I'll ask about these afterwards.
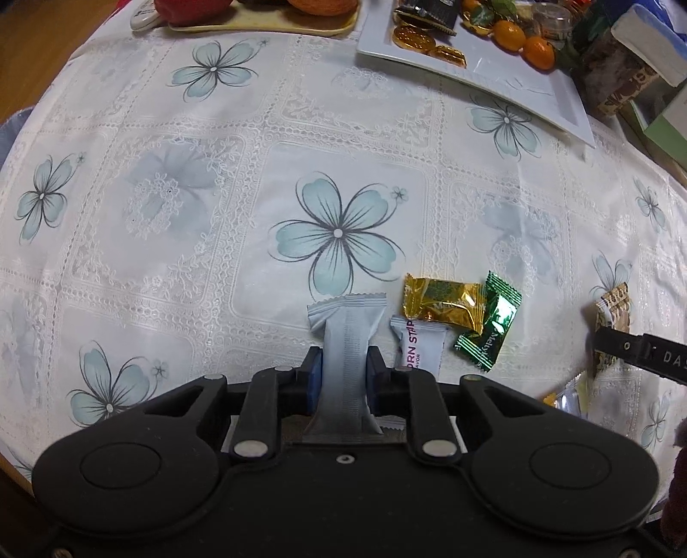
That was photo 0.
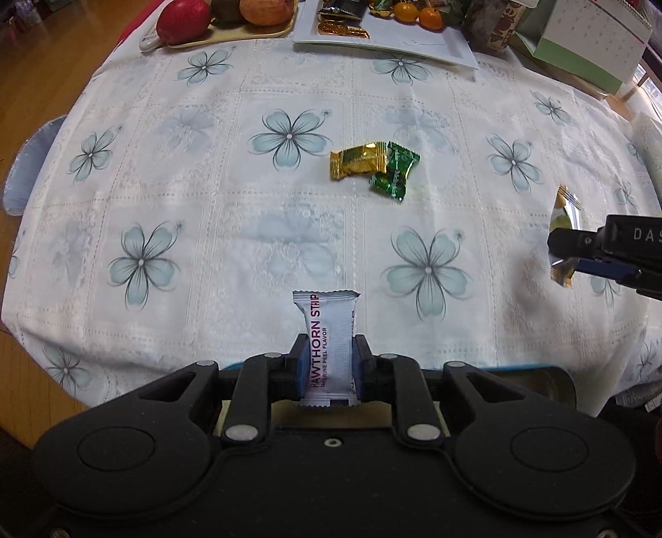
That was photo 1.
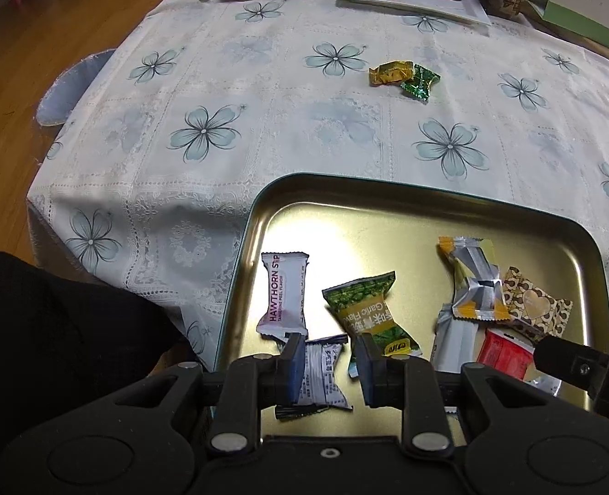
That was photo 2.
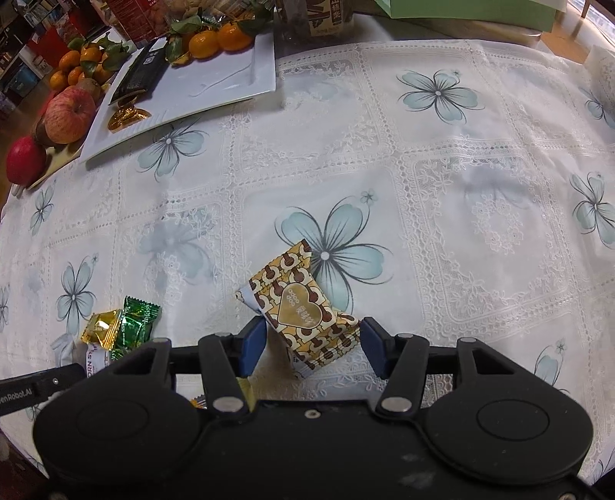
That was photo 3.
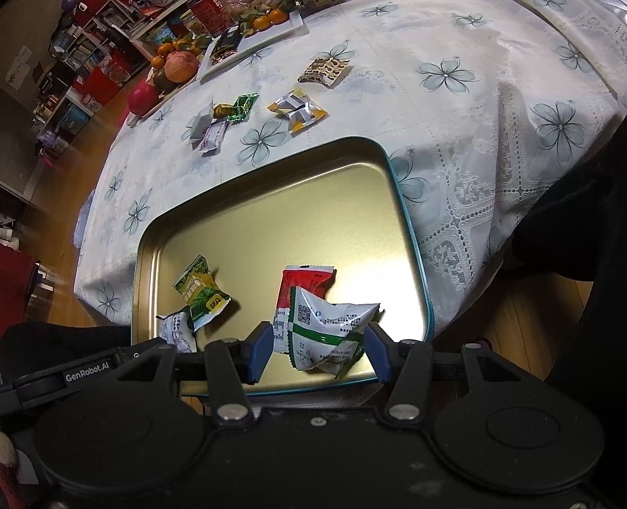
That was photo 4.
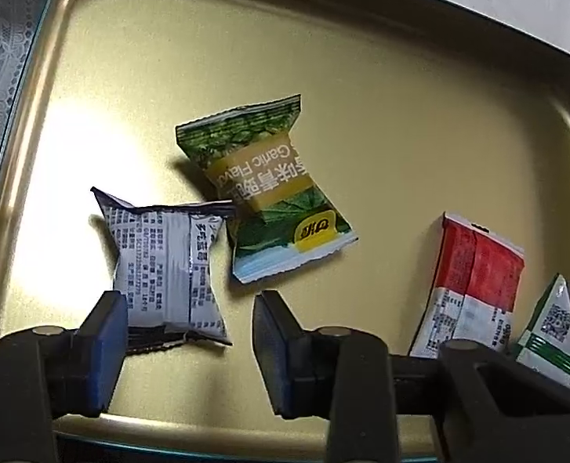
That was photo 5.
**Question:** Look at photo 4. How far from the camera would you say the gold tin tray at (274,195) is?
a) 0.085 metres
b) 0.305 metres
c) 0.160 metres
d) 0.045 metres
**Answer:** b

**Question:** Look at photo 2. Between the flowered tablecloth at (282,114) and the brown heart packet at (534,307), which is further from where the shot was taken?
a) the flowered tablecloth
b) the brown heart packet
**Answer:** a

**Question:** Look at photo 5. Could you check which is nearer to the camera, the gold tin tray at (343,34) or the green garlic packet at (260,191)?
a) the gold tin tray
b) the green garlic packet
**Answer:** b

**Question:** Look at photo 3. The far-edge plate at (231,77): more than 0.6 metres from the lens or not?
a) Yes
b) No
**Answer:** b

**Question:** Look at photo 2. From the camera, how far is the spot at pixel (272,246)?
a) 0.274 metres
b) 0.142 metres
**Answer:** a

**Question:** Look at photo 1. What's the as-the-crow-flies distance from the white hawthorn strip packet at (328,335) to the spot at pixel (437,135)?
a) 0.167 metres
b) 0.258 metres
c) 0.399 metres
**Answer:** b

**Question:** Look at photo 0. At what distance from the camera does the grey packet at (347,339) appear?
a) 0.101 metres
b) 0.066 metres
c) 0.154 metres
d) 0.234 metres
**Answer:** c

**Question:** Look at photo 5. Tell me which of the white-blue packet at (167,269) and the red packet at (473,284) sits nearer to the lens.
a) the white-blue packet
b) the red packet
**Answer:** a

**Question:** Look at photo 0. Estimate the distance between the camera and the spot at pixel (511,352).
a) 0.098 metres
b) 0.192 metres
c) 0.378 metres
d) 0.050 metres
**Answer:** b

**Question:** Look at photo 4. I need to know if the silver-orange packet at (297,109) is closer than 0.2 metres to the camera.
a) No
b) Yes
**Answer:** a

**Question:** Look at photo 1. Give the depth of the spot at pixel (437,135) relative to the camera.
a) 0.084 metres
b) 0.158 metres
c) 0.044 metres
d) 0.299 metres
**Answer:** d

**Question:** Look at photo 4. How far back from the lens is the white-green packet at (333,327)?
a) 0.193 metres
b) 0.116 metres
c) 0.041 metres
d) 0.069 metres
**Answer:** a

